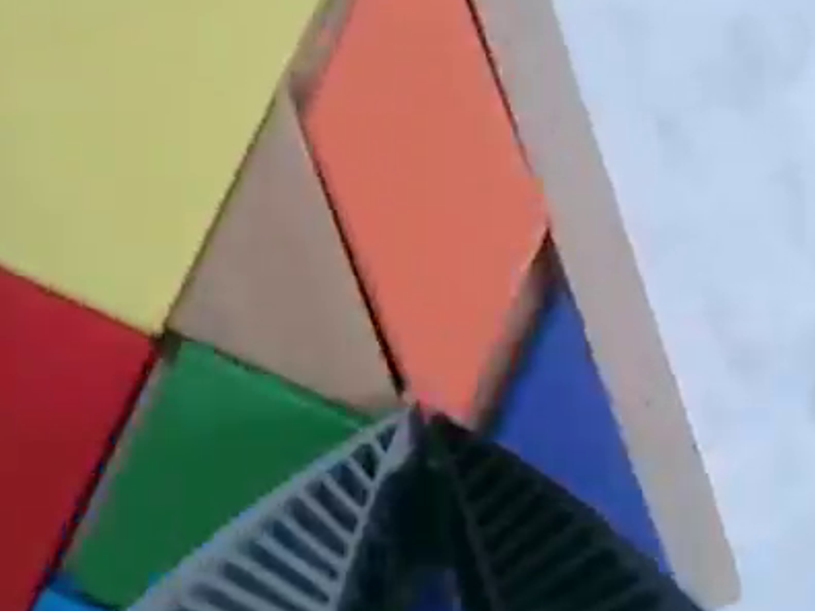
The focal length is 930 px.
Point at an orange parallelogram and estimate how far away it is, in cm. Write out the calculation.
Position in the image: (418, 153)
Endpoints: (325, 187), (508, 119)
Apparent size = sqrt((508 - 325)^2 + (187 - 119)^2) = 195 px
Physical size: about 2.5 cm
Distance from the camera = focal length * physical size / apparent size = 930 * 2.5 / 195 = 11.9 cm
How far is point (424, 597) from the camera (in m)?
0.12
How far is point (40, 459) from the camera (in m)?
0.12
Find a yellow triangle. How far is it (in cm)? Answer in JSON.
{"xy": [110, 91], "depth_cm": 11.6}
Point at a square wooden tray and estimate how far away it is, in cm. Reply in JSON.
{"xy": [529, 91], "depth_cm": 12.1}
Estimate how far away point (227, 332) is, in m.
0.12
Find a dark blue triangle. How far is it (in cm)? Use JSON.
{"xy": [571, 430], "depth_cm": 12.7}
